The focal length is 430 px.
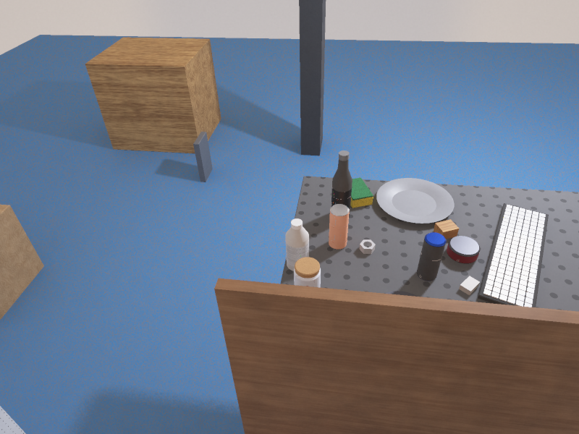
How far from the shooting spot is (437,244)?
3.491 feet

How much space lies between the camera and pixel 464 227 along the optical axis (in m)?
1.312

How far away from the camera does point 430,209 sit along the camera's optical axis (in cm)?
137.8

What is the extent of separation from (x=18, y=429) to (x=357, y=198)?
108.6 centimetres

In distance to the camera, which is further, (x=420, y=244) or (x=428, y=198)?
(x=428, y=198)

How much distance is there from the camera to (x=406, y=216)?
52.90 inches

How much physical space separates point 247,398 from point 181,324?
138.7 centimetres

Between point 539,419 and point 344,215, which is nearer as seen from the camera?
point 539,419

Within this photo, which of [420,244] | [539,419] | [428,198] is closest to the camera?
[539,419]

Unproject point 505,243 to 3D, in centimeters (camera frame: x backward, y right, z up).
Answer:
(-122.8, 62.1, -7.6)

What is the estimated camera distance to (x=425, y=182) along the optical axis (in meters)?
1.473

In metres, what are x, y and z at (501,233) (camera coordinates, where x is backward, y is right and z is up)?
(-1.259, 0.626, -0.050)

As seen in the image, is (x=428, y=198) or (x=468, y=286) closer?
(x=468, y=286)

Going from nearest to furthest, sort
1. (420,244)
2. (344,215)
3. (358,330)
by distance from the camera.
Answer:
(358,330)
(344,215)
(420,244)

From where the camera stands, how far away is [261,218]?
2.687 m

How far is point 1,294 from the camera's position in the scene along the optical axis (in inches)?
83.23

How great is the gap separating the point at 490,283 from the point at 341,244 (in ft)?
1.325

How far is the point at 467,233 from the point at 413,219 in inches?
6.41

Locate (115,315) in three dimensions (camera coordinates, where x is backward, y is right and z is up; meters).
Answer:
(-2.129, -0.867, -0.488)

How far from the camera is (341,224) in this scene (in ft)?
3.892

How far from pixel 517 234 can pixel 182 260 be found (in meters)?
1.735

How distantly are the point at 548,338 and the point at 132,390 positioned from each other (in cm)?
171.1

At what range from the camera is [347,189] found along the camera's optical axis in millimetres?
1276
